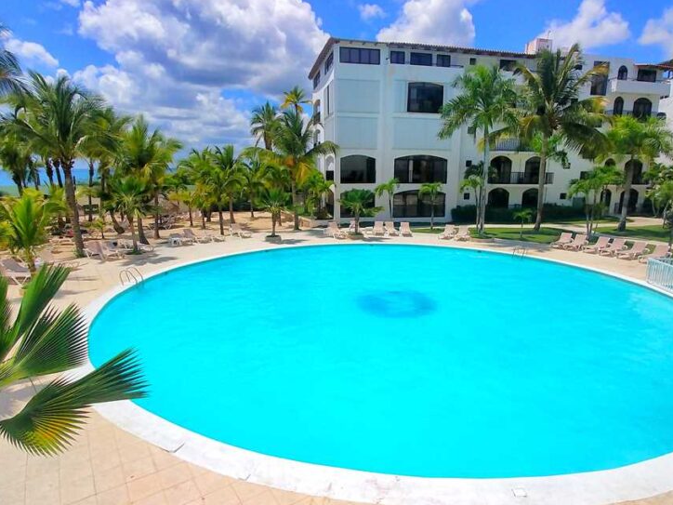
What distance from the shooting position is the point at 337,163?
29.8 meters

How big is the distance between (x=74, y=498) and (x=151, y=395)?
333 cm

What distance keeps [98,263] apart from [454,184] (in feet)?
78.3

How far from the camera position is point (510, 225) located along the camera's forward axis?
30014 millimetres

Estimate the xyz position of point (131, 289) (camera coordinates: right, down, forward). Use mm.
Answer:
(-6659, 1194, 14117)

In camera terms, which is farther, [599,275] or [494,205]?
[494,205]

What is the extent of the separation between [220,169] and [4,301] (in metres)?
23.0

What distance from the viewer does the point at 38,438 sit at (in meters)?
3.07

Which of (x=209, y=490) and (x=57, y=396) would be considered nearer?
(x=57, y=396)

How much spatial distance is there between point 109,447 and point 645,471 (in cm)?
694

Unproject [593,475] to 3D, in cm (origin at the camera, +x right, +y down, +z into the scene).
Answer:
(322, 278, 538)

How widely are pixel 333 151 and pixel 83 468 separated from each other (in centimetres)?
2396

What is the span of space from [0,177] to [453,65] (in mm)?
32022

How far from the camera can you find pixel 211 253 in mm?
19551

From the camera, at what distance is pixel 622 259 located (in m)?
18.3

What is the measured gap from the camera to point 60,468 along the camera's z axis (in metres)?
5.39

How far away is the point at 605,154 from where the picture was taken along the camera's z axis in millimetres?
25534

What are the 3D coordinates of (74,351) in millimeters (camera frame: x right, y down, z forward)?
(-2205, 827, 3666)

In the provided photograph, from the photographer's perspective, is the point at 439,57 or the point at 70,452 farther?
the point at 439,57

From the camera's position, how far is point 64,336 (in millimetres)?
3621

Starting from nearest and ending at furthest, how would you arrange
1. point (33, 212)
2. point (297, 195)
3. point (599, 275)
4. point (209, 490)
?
point (209, 490) < point (33, 212) < point (599, 275) < point (297, 195)

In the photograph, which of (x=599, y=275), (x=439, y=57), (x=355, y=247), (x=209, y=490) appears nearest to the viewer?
(x=209, y=490)

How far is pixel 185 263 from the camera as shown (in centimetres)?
1756
